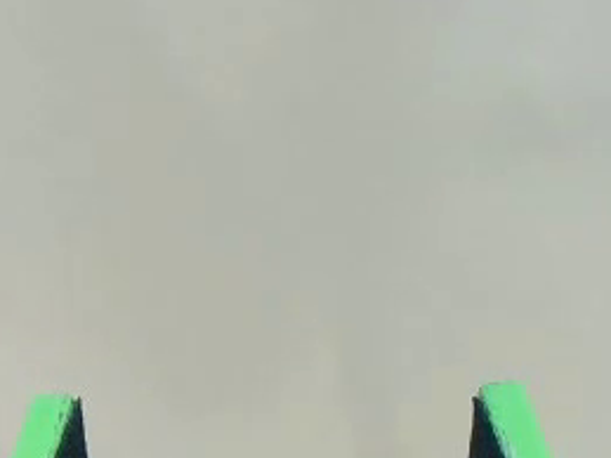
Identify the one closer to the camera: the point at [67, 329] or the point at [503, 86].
point at [67, 329]
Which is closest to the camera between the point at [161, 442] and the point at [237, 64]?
point at [161, 442]
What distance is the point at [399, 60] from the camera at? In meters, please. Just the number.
0.447
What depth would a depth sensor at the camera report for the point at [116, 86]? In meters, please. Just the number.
0.433
